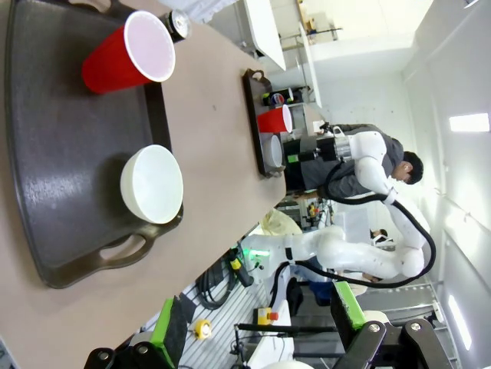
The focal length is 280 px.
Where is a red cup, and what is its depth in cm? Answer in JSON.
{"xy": [130, 61], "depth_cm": 26.4}
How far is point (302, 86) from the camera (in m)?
3.966
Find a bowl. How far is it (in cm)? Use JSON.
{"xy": [152, 188], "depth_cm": 39.3}
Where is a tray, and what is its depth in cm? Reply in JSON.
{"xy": [72, 137], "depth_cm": 31.0}
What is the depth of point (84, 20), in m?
0.316
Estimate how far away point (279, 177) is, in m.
1.199
